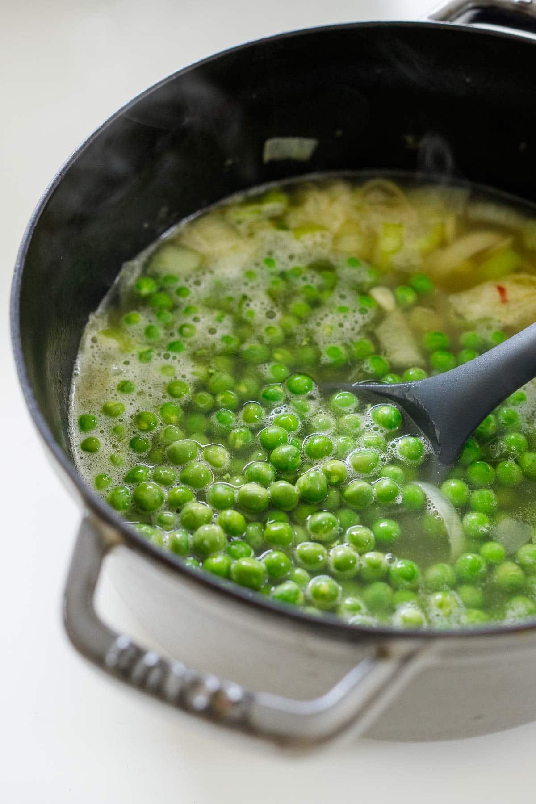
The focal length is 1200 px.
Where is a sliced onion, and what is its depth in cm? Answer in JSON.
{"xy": [461, 252], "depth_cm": 50.8}
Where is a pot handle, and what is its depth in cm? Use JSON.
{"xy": [211, 689], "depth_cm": 30.8}
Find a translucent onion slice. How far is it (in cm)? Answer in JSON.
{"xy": [446, 518], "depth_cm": 42.2}
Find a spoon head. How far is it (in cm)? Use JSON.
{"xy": [409, 420], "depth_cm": 44.2}
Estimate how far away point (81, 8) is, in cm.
58.1
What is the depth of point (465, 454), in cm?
43.6
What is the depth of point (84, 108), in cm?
55.3
